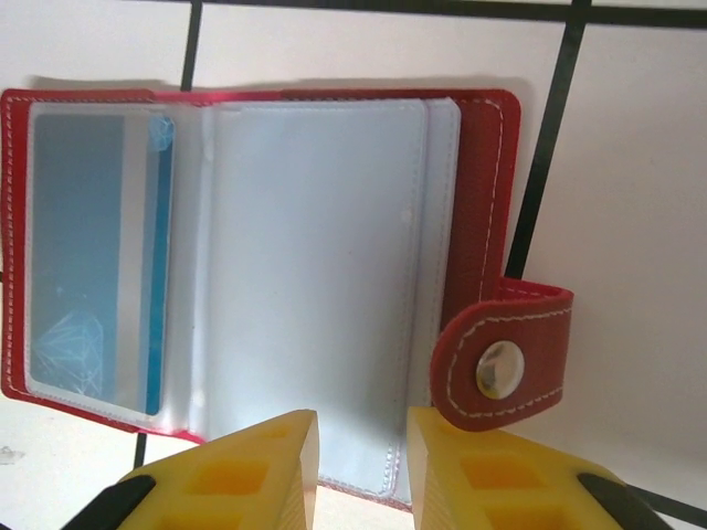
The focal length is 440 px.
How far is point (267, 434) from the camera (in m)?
0.078
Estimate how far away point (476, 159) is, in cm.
9.8
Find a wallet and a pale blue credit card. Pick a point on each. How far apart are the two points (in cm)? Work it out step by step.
Wallet: pixel (229, 260), depth: about 11.7 cm
Pale blue credit card: pixel (102, 166), depth: about 12.6 cm
Gap in the image plane: about 4.8 cm
Depth gap = 12.6 - 11.7 = 0.9 cm
Straight-line distance = sqrt(gap in the image plane^2 + depth gap^2) = sqrt(4.8^2 + 0.9^2) = 4.9 cm
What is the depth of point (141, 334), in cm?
12.5
